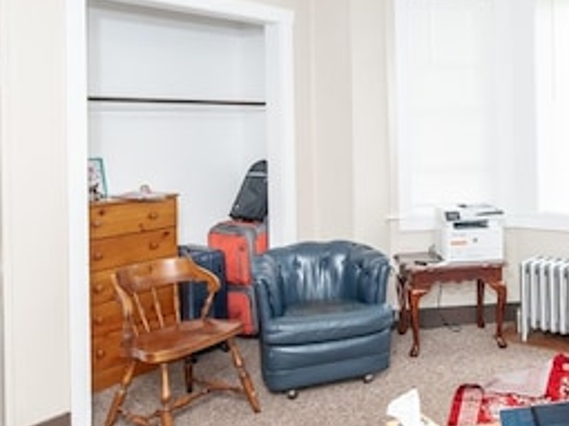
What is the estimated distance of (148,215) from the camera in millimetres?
4216

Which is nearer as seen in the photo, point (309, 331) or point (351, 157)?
point (309, 331)

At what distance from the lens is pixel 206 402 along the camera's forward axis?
12.2ft

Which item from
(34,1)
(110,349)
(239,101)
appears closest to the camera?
(34,1)

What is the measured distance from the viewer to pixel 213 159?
5277 millimetres

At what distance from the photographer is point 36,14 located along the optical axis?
3208 mm

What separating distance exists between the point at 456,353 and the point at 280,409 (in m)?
1.26

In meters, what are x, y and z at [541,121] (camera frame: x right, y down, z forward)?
(1.88, -0.66, 4.28)

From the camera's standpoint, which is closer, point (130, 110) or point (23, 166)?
point (23, 166)

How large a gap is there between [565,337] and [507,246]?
772 mm

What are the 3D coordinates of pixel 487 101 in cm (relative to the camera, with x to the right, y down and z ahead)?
(154, -84, 448)

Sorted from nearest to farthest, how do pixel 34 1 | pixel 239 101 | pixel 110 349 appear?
pixel 34 1
pixel 110 349
pixel 239 101

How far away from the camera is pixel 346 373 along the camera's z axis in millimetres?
3749

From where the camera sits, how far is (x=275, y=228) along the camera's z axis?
452 centimetres

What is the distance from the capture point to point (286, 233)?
14.6 feet

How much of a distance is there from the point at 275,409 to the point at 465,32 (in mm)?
2887

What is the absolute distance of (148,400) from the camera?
3896 millimetres

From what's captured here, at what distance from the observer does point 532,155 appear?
14.2 feet

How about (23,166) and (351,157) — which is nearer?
(23,166)

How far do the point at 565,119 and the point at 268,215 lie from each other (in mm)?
2252

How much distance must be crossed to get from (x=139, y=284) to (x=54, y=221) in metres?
0.51

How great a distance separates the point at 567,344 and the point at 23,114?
3.47m

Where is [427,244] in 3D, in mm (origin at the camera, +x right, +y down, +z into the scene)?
(1071, 226, 4589)
